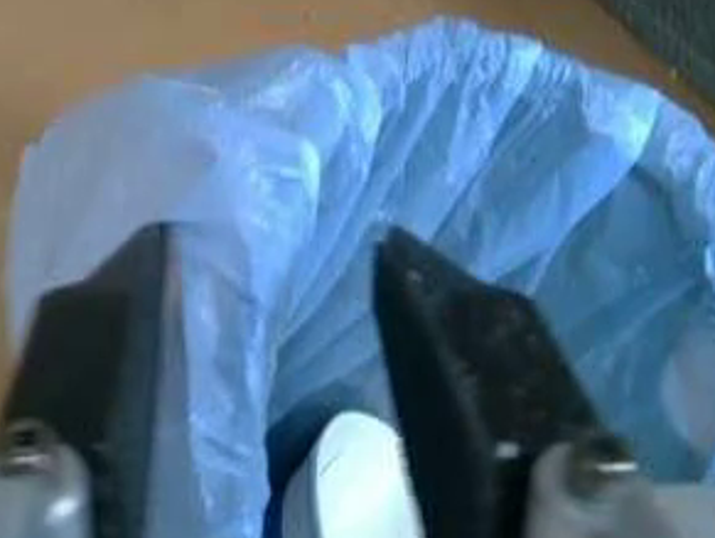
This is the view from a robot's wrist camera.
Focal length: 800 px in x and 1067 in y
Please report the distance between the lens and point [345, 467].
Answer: 9.9 in
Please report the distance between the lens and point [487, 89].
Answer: 7.6 in
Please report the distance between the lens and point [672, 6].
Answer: 34.0 in
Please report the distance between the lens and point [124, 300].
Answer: 4.5 in
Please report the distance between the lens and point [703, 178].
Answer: 8.7 in
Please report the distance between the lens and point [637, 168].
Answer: 8.7 in
